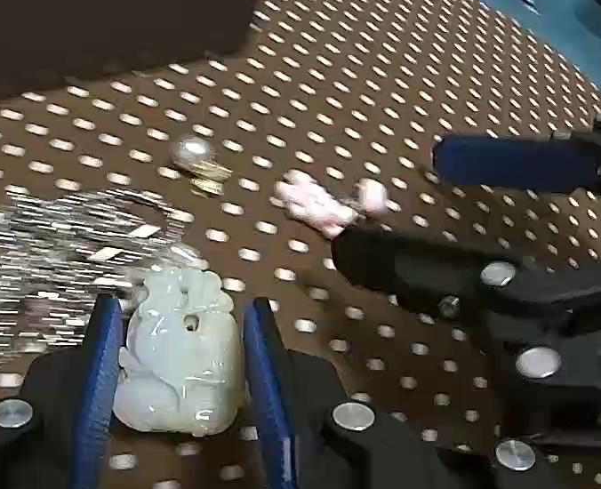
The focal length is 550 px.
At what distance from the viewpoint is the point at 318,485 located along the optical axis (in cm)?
7.2

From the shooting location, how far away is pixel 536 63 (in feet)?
0.957

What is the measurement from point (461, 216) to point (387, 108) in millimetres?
57

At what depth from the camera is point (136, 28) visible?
17.5 cm

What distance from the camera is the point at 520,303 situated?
101 mm

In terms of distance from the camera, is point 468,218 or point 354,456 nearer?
point 354,456

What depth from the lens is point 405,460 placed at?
0.242 ft

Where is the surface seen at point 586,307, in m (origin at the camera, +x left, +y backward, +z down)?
(-0.056, -0.095, 0.013)

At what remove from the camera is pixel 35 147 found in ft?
0.524

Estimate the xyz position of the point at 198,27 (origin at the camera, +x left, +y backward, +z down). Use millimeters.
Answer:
(36, -191, -81)

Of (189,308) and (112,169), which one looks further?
(112,169)

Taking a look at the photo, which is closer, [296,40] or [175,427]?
[175,427]

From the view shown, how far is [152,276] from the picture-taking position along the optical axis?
5.05 inches

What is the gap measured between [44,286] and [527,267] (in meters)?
0.114

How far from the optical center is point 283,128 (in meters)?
0.197

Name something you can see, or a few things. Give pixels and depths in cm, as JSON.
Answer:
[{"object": "pale jade pendant", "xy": [180, 367], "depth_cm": 11.9}]

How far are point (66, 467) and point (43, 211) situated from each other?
93mm

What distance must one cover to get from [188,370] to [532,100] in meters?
0.232
